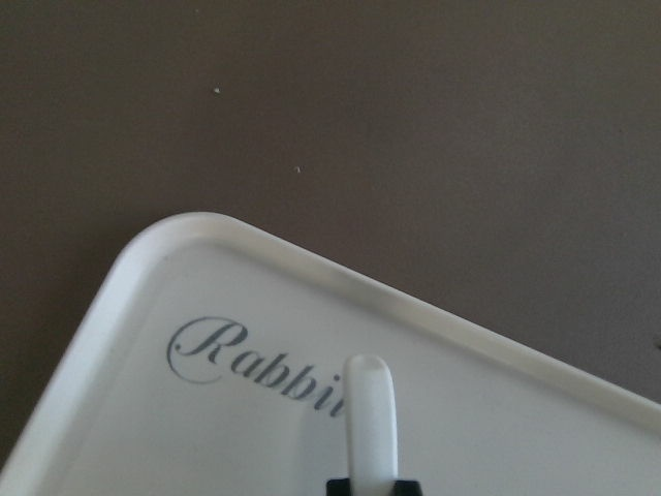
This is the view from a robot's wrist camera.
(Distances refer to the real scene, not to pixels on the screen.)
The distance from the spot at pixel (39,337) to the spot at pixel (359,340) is 126 millimeters.
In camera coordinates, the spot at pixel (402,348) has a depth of 192 millimeters.
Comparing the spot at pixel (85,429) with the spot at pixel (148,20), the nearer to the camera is the spot at pixel (85,429).
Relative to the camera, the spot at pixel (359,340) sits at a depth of 192 millimeters.
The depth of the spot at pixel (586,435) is 188 millimeters.
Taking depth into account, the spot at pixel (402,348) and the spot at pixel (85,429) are 124 millimeters apart.
